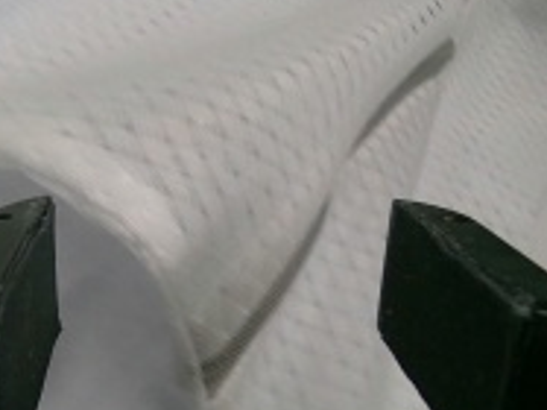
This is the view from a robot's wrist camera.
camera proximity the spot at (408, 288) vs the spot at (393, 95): The spot at (408, 288)
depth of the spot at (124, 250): 0.146 m
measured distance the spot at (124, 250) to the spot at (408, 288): 0.070 m
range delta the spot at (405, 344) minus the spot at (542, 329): 0.026 m
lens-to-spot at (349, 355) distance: 0.168 m
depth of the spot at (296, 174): 0.155 m
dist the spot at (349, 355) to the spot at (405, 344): 0.067 m
